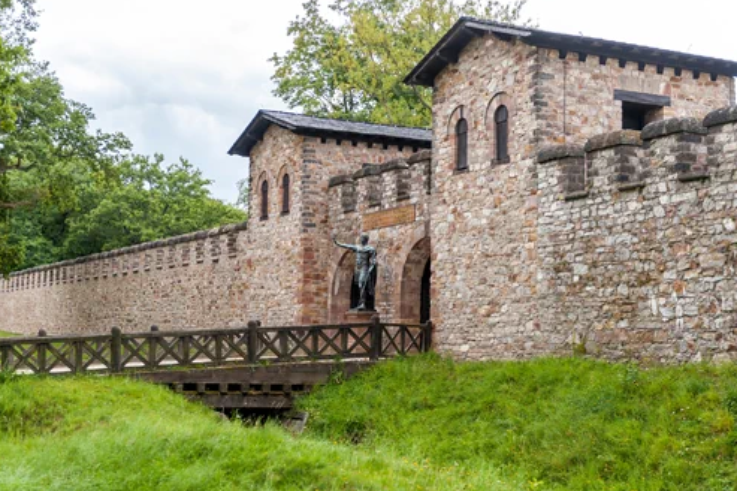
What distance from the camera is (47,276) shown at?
45929mm

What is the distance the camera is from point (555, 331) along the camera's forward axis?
16.2 metres

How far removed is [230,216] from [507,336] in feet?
105

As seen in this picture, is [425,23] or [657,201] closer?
[657,201]

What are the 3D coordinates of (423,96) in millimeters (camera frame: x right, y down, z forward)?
(2194, -5899, 38308)

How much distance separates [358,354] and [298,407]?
2047 millimetres

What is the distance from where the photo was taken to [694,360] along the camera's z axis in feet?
43.9

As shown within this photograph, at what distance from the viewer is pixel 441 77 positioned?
1977 centimetres

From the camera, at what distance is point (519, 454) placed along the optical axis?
12.7 meters

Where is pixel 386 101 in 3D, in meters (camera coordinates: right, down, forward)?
(0.70, -5.64, 37.74)

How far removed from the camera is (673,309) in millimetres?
13841

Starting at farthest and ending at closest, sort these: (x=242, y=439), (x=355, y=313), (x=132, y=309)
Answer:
(x=132, y=309), (x=355, y=313), (x=242, y=439)

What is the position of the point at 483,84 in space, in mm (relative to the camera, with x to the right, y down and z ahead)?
(2186, -3051, 18342)

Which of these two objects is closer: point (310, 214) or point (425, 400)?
point (425, 400)

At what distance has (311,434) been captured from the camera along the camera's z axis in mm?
16410

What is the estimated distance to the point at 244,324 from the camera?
2695 centimetres

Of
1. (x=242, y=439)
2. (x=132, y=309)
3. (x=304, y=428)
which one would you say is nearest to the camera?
(x=242, y=439)

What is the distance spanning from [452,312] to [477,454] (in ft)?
19.3

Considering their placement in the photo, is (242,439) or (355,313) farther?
(355,313)

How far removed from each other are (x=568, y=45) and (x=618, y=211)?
366 centimetres

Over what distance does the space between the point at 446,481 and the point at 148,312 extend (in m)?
24.6

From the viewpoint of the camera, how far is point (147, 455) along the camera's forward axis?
11.9m

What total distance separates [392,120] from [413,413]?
22.2m
